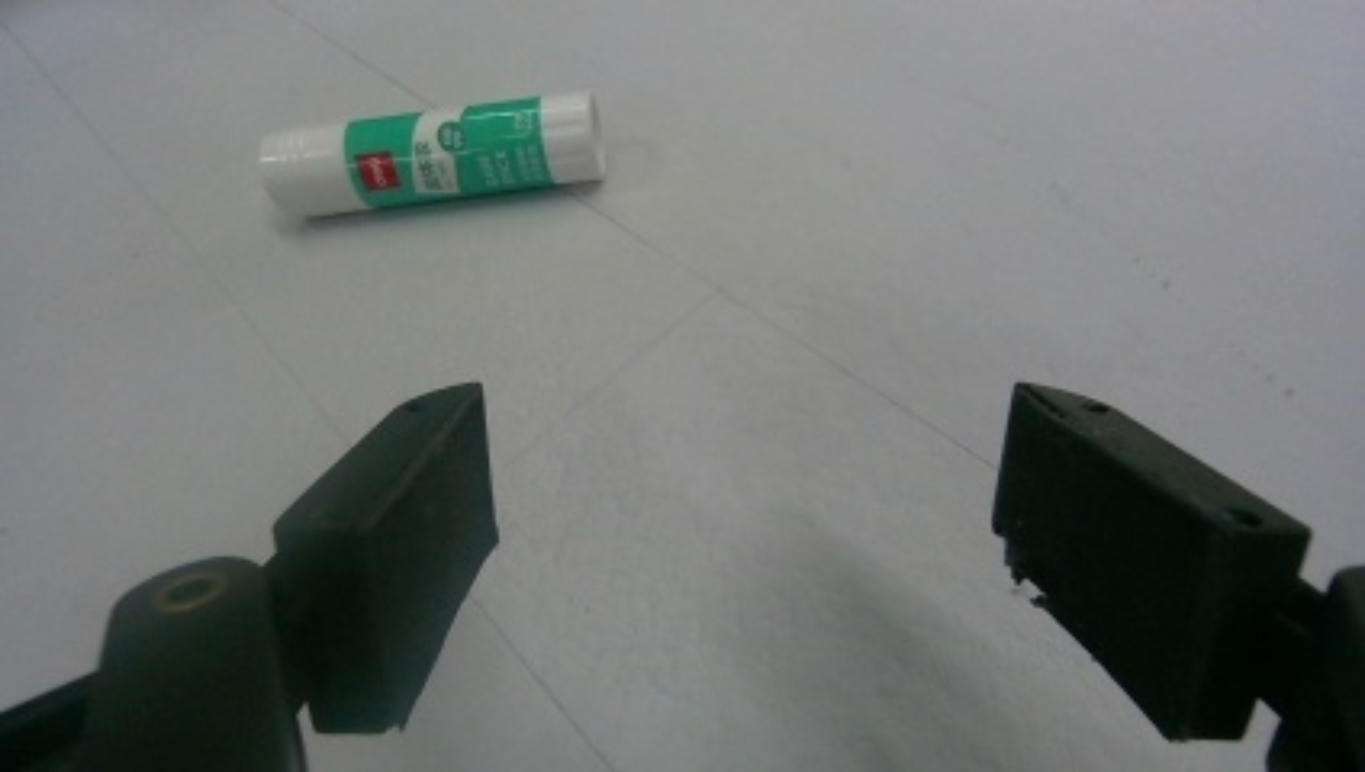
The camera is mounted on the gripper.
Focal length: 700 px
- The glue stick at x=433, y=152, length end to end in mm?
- 96 mm
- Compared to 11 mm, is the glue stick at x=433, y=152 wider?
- yes
